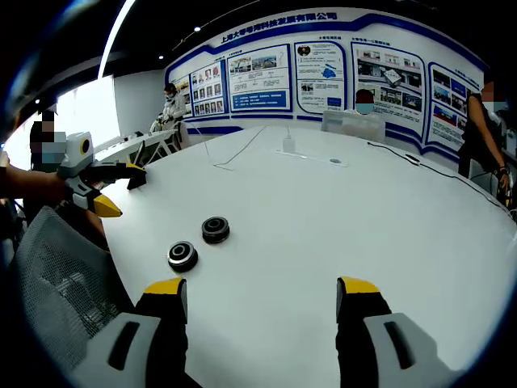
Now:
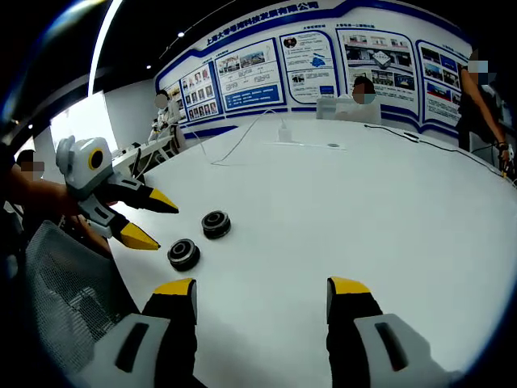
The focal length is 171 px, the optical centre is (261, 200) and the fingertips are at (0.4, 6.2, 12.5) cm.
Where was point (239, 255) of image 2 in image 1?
[237, 263]
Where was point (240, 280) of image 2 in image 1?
[236, 286]
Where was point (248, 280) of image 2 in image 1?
[244, 287]
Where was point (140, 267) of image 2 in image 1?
[137, 264]
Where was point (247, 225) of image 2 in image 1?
[247, 232]
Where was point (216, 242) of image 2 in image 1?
[215, 247]
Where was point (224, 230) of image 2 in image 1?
[224, 237]
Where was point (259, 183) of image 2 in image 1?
[261, 192]
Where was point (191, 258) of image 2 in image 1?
[190, 261]
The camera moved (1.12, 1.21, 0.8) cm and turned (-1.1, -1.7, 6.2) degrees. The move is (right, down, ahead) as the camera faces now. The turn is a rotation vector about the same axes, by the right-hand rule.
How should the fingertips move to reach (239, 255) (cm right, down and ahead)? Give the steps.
In image 1: (237, 263)
Lens distortion: small
With the camera's turn undone = (237, 263) rotated by (1.1, 1.7, -6.2) degrees = (249, 261)
Parallax in x = 249 − 239 = 10 px
Pixels from centre = 249 − 261 = -12 px
Depth = (focal length × move right − pixels from centre × move ahead) / parallax = (171 × 1.12 − (-12) × 0.8) / 10 = (191.52 − (-9.6)) / 10 = 201.12 / 10 = 20.1 cm
Right of the camera ≈ -2.8 cm
Down from the camera ≈ 6.9 cm
From the fingertips = (right, down, depth) − fingertips = (-2.8, 6.9, 20.1) − (0.4, 6.2, 12.5) = (-3.2, 0.7, 7.6) cm
If I closed now, would that point be between the fingertips? no
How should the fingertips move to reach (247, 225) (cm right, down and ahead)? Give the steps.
In image 1: (247, 232)
Lens distortion: small
With the camera's turn undone = (247, 232) rotated by (1.1, 1.7, -6.2) degrees = (255, 230)
Parallax in x = 255 − 247 = 8 px, too small to triangulate
Depth by eye ≈ 25.1 cm
Right of the camera = (x − centre x) × depth / focal length = (247 − 261) × 25.1 / 171 = -2.1 cm
Down from the camera = (y − centre y) × depth / focal length = (225 − 200) × 25.1 / 171 = 3.7 cm
From the fingertips = (right, down, depth) − fingertips = (-2.1, 3.7, 25.1) − (0.4, 6.2, 12.5) = (-2.5, -2.5, 12.6) cm
If I closed now, would that point be between the fingertips? no
